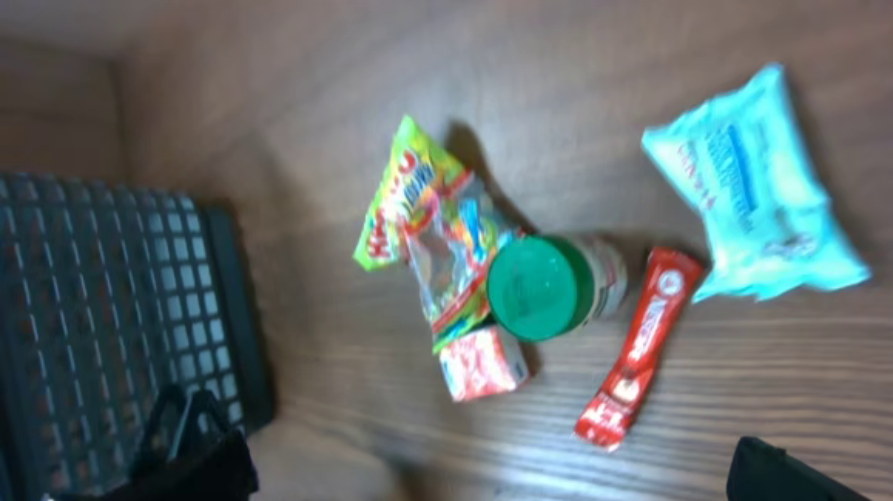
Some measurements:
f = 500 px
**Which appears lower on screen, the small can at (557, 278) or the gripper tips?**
The gripper tips

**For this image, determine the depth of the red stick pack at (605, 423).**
0.357m

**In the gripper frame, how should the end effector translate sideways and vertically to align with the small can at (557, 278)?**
Right: 0.039m / down: 0.052m

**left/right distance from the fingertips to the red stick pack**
Right: 0.082m

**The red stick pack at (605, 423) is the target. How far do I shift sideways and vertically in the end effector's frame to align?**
Right: 0.082m / down: 0.173m

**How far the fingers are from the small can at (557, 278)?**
0.206m

